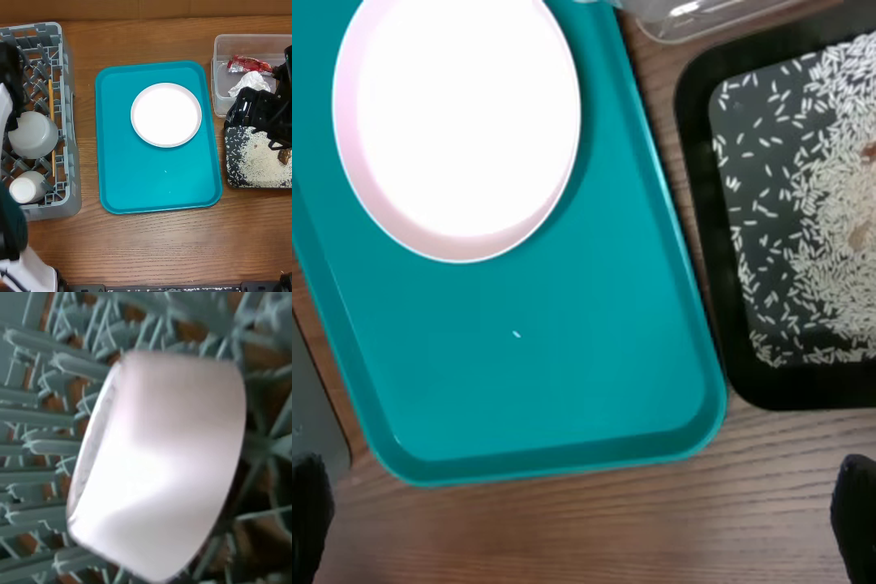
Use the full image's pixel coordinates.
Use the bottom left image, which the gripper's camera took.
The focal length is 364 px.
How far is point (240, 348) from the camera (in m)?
0.223
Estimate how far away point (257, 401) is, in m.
0.220
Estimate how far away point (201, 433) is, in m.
0.153
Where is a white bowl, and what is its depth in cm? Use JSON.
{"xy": [154, 460], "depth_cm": 16.1}
